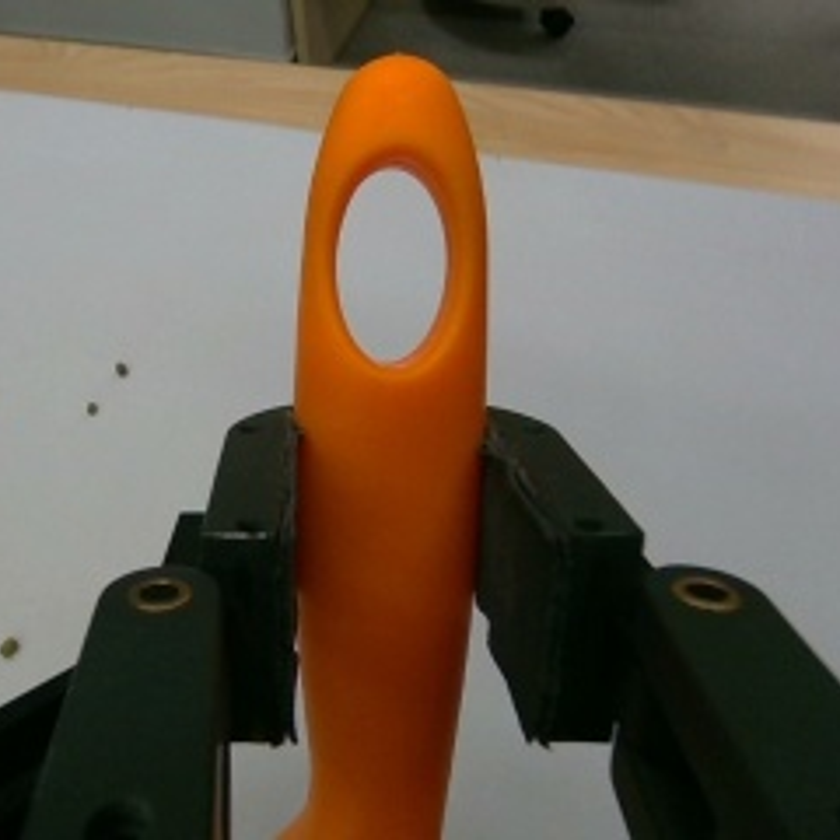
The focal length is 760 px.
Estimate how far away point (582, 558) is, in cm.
7.2
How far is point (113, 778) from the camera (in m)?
0.049
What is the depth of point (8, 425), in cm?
28.4
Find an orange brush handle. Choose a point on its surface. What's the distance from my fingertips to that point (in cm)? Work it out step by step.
Where the fingertips would meet: pixel (377, 464), depth ~ 11.2 cm
Orange brush handle: pixel (386, 414), depth ~ 8.7 cm
Ahead = object depth - fingertip depth = 8.7 - 11.2 = -2.5 cm
Right of the fingertips ~ -0.1 cm
Down from the fingertips ~ -0.7 cm
Straight-line distance = sqrt(ahead**2 + right**2 + down**2) = sqrt((-2.5)**2 + (-0.1)**2 + (-0.7)**2) = 2.6 cm
